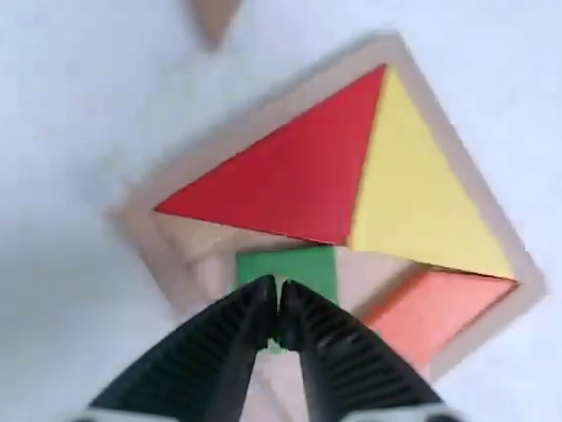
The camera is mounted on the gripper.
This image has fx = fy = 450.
| the spot at pixel (x=211, y=150) distance from lens | 158 mm |
| viewer distance to the spot at pixel (x=133, y=391) | 83 mm |
| d(the spot at pixel (x=474, y=177), the spot at pixel (x=199, y=314)) | 118 mm |
